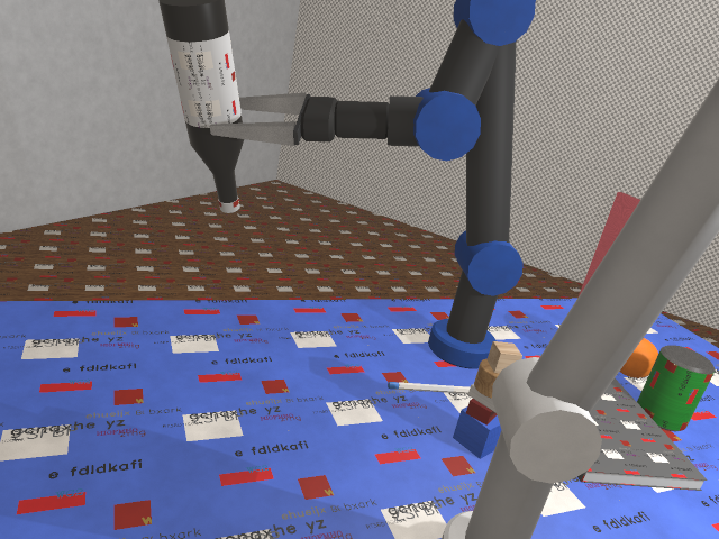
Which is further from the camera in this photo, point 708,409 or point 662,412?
point 708,409

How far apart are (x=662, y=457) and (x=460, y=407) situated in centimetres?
26.8

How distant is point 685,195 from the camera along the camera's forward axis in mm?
375

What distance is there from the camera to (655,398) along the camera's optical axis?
2.730 feet

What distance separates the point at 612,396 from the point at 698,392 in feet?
0.374

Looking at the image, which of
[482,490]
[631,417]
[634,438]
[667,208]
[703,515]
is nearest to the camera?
[667,208]

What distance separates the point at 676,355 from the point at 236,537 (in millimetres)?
665

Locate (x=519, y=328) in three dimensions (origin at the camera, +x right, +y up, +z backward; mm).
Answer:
(305, -113, -1068)

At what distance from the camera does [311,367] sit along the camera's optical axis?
81.1 cm

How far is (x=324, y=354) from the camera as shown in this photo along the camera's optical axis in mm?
851

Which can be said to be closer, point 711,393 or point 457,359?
point 457,359

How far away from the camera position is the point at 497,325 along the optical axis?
41.85 inches

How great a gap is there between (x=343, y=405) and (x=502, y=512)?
29.9cm

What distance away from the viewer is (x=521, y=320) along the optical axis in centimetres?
110.4

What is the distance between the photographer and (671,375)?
811mm

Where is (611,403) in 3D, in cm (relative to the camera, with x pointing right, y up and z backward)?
(37.9, -20.2, -84.2)

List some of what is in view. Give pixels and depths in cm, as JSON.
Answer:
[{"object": "bottle", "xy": [206, 85], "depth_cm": 70.0}, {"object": "pencil", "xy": [428, 387], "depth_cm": 80.7}, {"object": "can", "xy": [675, 386], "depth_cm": 80.9}, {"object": "block", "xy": [476, 435], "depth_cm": 69.3}]

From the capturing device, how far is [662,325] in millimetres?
1222
